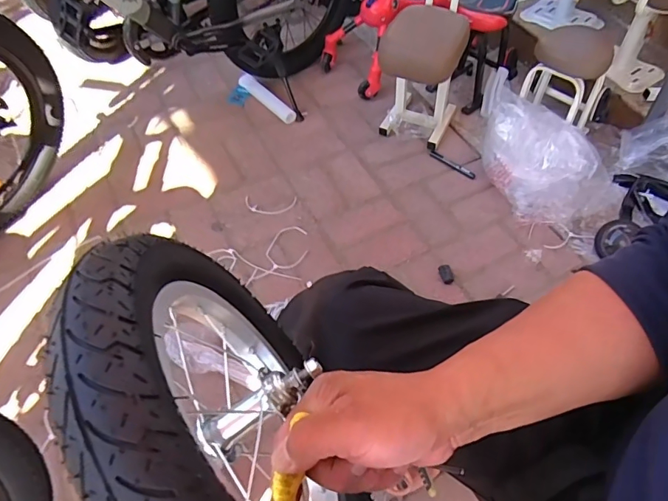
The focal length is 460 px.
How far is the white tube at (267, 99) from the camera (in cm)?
135.4
